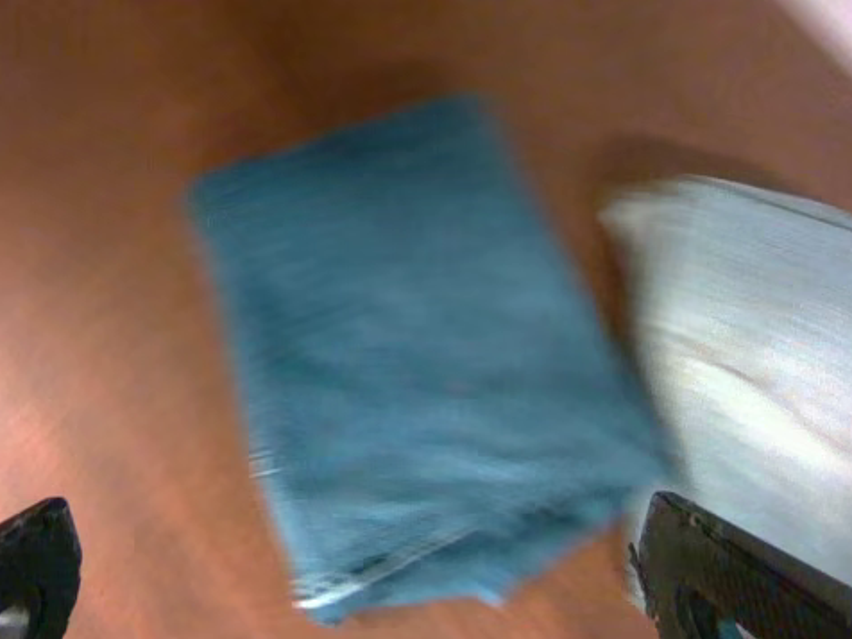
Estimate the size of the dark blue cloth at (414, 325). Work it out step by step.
Actual size: about 24.3 cm
Endpoints: (350, 127), (503, 595)
Size in the image = sqrt((503 - 350)^2 + (595 - 127)^2) = 492 px
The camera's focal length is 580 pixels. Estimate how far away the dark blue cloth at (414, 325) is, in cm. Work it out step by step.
Distance = focal length * actual size / size in the image = 580 * 24.3 / 492 = 28.6 cm
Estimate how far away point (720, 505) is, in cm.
27.6
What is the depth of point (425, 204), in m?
0.292
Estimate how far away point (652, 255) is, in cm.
32.3
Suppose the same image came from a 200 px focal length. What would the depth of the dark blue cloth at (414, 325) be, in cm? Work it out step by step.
Distance = focal length * actual size / size in the image = 200 * 24.3 / 492 = 9.9 cm
